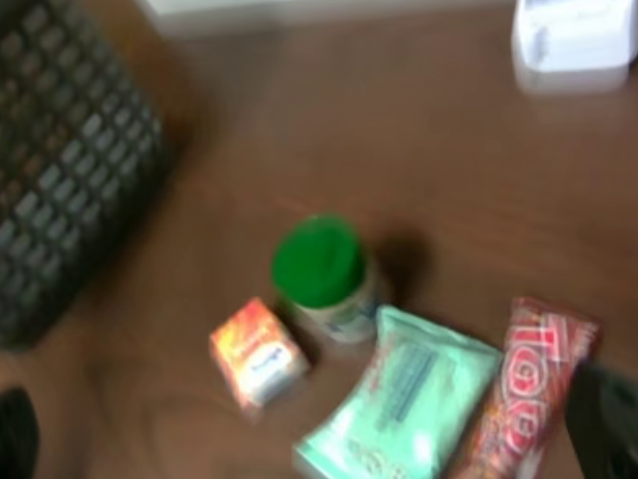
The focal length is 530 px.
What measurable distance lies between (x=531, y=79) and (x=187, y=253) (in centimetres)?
36.1

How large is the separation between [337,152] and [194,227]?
172 millimetres

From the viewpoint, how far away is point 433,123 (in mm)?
481

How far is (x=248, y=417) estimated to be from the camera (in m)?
0.408

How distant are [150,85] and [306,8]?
0.878 feet

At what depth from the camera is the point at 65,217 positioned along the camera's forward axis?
556 mm

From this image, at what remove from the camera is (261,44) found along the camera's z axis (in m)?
0.697

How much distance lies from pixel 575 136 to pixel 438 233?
0.126 metres

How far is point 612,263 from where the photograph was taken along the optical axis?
0.349 metres

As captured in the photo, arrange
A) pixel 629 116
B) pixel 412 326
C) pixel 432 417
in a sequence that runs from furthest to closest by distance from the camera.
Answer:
1. pixel 629 116
2. pixel 412 326
3. pixel 432 417

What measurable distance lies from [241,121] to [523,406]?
1.454ft

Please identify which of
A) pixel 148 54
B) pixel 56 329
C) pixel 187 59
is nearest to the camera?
pixel 56 329

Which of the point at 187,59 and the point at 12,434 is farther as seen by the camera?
the point at 187,59

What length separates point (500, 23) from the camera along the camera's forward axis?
0.510 m

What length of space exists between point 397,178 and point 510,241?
0.118 meters

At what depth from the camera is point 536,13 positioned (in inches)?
16.59

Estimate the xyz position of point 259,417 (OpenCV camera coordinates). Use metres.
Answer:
(-0.046, 0.135, 0.403)

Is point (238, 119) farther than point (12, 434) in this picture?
Yes

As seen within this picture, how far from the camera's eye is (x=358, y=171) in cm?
49.0

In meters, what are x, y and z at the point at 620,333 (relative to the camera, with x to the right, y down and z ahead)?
(0.179, 0.056, 0.326)

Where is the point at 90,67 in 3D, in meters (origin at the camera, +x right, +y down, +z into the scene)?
(-0.236, -0.177, 0.524)

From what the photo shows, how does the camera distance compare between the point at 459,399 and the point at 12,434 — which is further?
the point at 459,399

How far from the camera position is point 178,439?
42.6 cm
